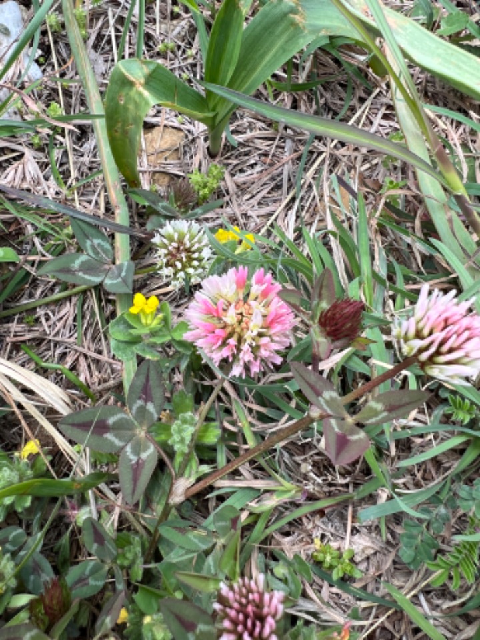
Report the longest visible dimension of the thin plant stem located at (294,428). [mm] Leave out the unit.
59
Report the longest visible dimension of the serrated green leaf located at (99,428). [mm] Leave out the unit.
18
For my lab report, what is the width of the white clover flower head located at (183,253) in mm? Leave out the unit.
17
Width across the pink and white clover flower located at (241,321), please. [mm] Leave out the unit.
25
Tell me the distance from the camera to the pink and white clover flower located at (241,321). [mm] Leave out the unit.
204
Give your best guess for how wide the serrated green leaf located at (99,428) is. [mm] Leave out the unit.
10
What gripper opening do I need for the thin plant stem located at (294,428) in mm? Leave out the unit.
2
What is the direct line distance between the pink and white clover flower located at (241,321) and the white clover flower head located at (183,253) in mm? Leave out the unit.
38
